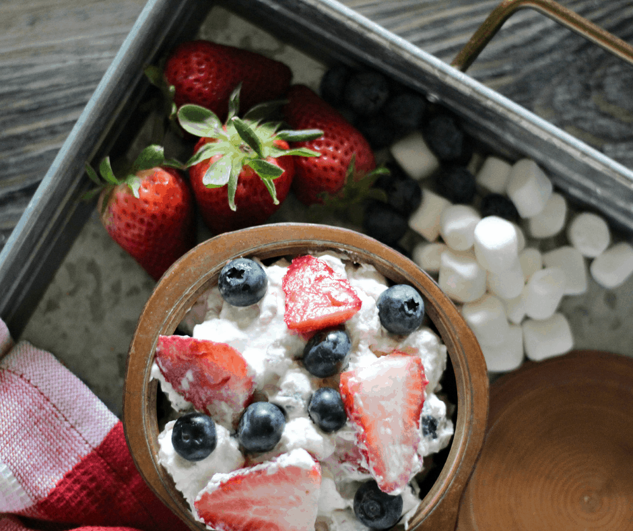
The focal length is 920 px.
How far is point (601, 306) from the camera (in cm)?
36.0
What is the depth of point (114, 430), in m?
0.332
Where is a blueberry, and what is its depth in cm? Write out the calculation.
Location: (194, 436)
Edges: (191, 460), (196, 412)
Apparent size = sqrt((196 - 191)^2 + (460 - 412)^2) = 48 px
Real size: about 1.5 cm
Depth = focal length * real size / apparent size = 920 * 1.5 / 48 = 28.8 cm
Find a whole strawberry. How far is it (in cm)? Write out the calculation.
Location: (240, 166)
Edges: (234, 90), (252, 225)
Apparent size = sqrt((252 - 234)^2 + (225 - 90)^2) = 136 px
Real size: about 4.6 cm
Depth = focal length * real size / apparent size = 920 * 4.6 / 136 = 31.1 cm
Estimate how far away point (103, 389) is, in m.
0.345
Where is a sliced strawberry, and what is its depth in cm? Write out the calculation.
Location: (387, 415)
Edges: (383, 356), (392, 493)
Apparent size = sqrt((392 - 383)^2 + (493 - 356)^2) = 137 px
Real size: about 4.2 cm
Depth = focal length * real size / apparent size = 920 * 4.2 / 137 = 28.2 cm
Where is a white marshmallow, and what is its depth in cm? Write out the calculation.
Location: (528, 187)
Edges: (523, 158), (532, 215)
Apparent size = sqrt((532 - 523)^2 + (215 - 158)^2) = 58 px
Real size: about 2.1 cm
Depth = focal length * real size / apparent size = 920 * 2.1 / 58 = 33.3 cm
